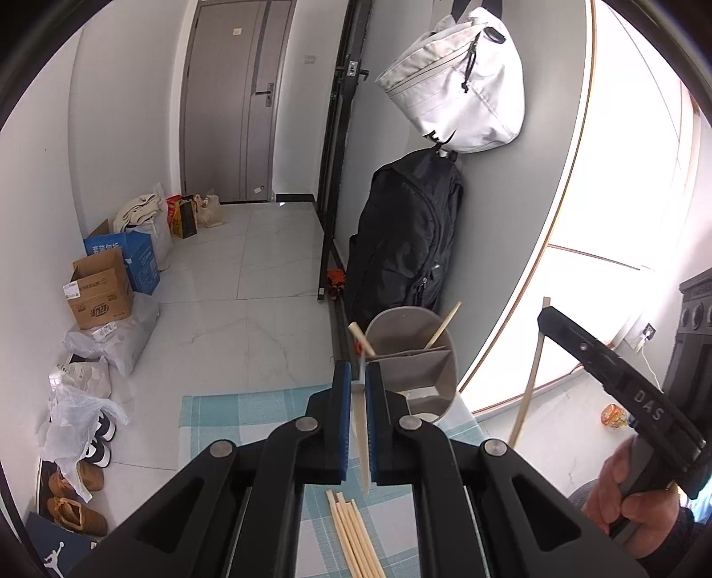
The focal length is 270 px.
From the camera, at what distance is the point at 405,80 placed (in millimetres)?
288

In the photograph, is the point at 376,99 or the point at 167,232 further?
the point at 167,232

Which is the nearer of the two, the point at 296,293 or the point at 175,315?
the point at 175,315

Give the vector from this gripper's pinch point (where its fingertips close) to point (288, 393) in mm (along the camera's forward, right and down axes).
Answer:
(259, -101, 100)

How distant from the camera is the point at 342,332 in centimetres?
107.5

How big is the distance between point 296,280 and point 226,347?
1.731 feet

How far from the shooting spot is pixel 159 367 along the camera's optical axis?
2.643 feet

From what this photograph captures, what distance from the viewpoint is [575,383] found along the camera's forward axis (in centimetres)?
104.9

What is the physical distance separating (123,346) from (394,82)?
1084mm

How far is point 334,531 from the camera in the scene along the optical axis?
238 mm

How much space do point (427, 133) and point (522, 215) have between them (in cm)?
20.1

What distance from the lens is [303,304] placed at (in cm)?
121.3

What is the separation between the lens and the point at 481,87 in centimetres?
27.5

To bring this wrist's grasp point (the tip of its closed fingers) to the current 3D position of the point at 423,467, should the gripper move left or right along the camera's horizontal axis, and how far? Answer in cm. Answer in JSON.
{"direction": "right", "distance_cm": 1.7}

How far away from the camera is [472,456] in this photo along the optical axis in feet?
0.211

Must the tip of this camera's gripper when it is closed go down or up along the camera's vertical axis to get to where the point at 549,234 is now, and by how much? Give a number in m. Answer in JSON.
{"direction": "up", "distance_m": 0.140}

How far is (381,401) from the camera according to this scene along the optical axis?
8.8cm

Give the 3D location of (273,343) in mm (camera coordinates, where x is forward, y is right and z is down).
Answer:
(1009, -312, 151)

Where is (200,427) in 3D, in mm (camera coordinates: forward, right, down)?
(310, -217, 173)

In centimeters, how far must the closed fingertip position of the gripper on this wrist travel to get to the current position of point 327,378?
82.8

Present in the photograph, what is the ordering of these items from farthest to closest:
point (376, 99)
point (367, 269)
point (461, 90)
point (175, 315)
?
point (175, 315) → point (376, 99) → point (367, 269) → point (461, 90)

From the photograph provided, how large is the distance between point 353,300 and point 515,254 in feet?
1.311

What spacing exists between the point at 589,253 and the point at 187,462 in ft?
2.584

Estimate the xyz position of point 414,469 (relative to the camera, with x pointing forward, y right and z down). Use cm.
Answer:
(6.3, 1.6, 4.5)

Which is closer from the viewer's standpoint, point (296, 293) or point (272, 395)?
point (272, 395)

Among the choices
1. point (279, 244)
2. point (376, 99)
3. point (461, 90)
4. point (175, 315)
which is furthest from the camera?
point (279, 244)

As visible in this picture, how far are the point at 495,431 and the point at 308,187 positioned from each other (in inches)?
90.88
